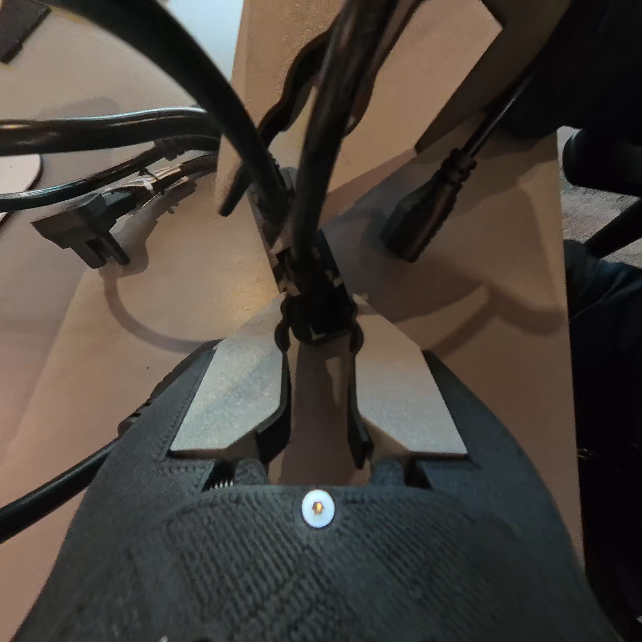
**Question:** Does the spot at pixel (475, 188) or the table near (87, 347) sit farther from the camera?
**Answer:** spot at pixel (475, 188)

**Question:** Is the spot at pixel (488, 337) nearer the camera than the spot at pixel (366, 36), or is it the reverse?
**Answer:** spot at pixel (366, 36)

**Question:** Work out how far the spot at pixel (521, 362) is from the camera's viewpoint. Measure in millimeters. Roughly is fine. Just the number.
**Answer:** 176

